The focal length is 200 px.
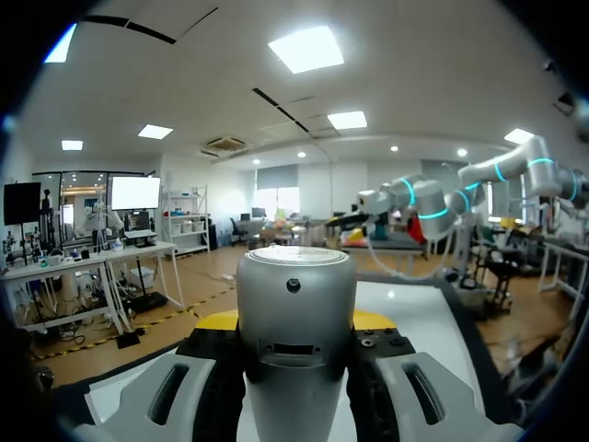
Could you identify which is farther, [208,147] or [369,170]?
[369,170]

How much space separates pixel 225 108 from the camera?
237.1 centimetres

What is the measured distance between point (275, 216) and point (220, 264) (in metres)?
1.86

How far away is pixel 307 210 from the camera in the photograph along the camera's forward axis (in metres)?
5.23

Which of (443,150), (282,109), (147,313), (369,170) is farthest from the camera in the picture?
(369,170)

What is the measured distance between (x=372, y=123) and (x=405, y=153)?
64.39 inches

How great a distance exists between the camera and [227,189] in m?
5.50

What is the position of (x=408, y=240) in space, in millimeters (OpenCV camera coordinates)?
(1137, 136, 1807)

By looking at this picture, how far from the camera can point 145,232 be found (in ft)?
5.37

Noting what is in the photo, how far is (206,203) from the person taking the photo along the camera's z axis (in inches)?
183.95

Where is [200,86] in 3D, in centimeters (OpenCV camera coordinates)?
(-121.2, -173.8, 168.9)

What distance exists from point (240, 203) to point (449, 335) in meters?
6.11

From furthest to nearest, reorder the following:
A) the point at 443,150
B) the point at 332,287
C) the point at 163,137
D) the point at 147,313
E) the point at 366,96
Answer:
1. the point at 443,150
2. the point at 163,137
3. the point at 366,96
4. the point at 147,313
5. the point at 332,287

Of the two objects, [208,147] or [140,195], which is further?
[208,147]

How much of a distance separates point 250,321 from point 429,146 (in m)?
4.77

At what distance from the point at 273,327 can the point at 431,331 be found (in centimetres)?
48.6

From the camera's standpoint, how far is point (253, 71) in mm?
1611

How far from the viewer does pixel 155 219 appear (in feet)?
12.93

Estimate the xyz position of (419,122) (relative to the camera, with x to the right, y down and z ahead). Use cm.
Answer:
(211.5, -186.3, 258.1)

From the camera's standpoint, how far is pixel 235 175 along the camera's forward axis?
18.630ft

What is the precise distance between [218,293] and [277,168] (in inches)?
161.00

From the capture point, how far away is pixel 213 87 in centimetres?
179.6

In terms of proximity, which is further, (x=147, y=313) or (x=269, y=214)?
(x=269, y=214)
